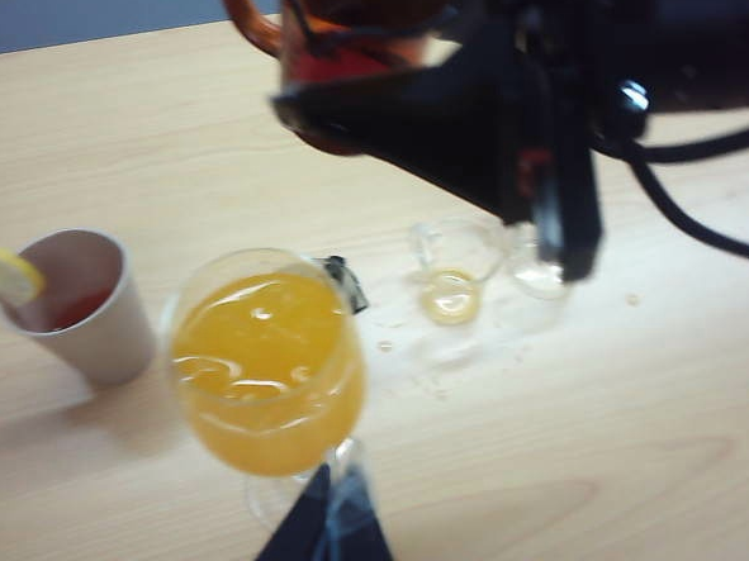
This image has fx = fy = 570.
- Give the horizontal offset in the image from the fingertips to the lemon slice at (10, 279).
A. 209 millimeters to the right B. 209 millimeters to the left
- B
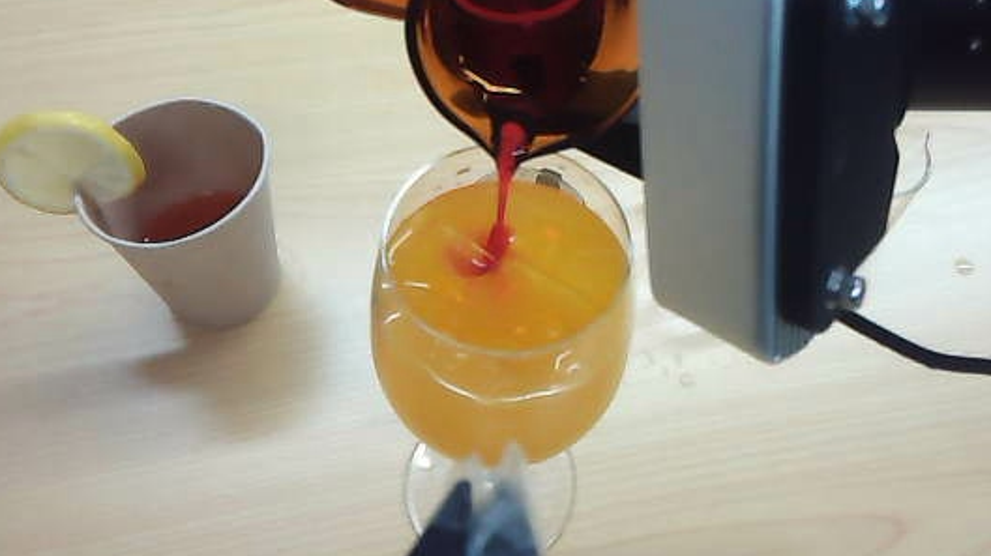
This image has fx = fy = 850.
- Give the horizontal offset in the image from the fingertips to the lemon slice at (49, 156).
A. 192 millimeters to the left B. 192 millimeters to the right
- A
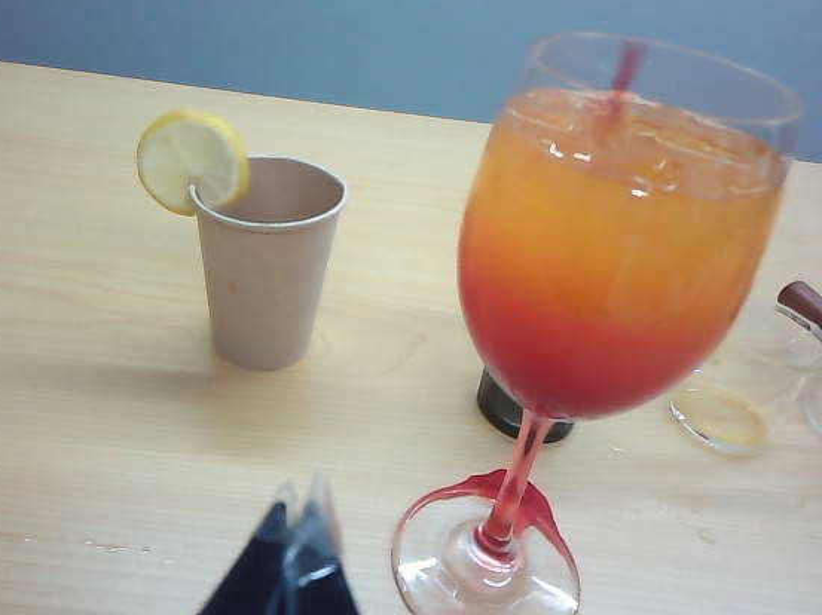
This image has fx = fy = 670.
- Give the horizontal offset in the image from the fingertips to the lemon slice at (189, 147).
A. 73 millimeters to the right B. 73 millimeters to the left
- B
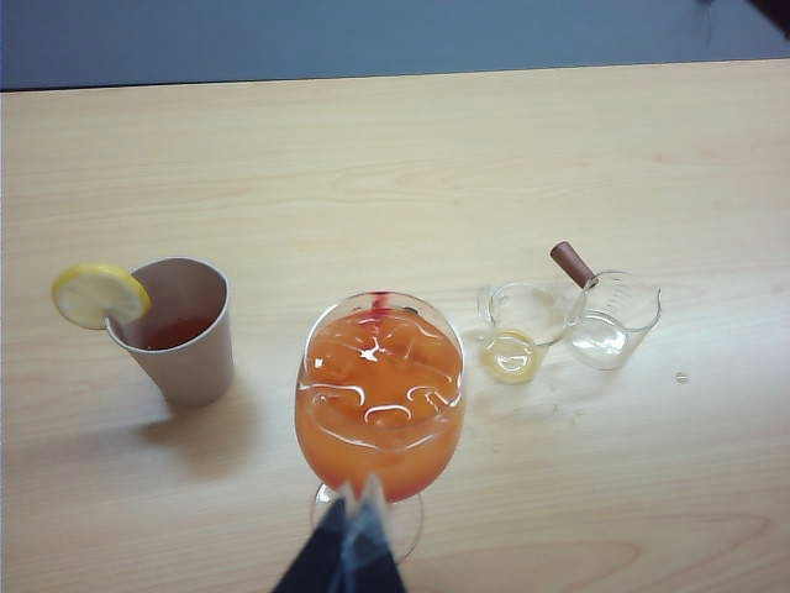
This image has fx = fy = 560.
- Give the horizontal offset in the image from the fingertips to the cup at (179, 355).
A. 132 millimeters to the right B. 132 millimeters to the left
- B
